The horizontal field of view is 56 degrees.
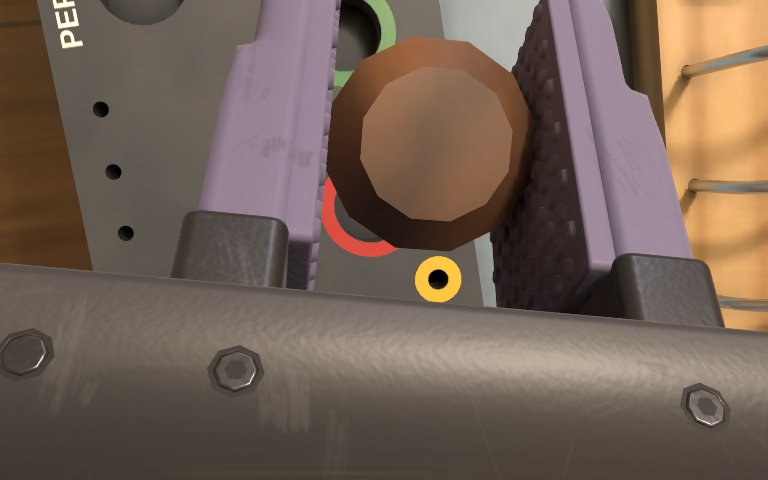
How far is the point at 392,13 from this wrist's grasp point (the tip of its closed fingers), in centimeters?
16.6

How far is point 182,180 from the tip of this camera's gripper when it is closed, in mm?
177

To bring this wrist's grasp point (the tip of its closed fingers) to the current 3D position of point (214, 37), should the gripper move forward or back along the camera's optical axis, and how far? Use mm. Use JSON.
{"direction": "forward", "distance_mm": 151}

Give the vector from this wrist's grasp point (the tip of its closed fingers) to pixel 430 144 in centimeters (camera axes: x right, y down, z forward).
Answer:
(0.0, 1.8, -2.5)

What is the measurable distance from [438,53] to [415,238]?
27mm

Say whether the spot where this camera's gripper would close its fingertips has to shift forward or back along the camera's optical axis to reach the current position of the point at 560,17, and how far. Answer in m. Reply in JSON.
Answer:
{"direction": "back", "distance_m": 0.018}

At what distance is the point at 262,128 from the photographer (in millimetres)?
88

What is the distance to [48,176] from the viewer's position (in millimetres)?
1032

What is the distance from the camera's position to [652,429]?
66 mm

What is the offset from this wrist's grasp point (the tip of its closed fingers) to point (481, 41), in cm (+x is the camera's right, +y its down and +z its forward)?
(3.5, -5.4, 18.4)

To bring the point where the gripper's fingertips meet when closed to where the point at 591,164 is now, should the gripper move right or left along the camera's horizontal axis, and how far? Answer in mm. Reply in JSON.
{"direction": "right", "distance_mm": 20}

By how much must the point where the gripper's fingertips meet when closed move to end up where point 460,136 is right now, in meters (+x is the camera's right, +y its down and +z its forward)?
(0.004, 0.016, -0.025)

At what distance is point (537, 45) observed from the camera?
113 mm

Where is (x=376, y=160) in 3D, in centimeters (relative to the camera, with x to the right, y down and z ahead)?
(-0.1, -1.1, 10.2)

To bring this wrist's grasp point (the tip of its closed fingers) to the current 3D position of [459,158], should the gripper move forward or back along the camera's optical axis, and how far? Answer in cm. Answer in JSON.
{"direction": "back", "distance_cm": 2.4}

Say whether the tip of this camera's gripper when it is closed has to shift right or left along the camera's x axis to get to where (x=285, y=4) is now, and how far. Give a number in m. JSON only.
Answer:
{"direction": "left", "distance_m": 0.020}

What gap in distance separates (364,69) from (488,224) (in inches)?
1.14

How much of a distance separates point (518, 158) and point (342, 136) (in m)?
0.026

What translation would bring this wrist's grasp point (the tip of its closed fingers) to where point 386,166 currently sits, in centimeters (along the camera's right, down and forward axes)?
(-0.6, 2.1, -2.5)

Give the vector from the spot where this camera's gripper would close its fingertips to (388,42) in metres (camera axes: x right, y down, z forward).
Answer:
(-0.005, -0.046, 0.157)
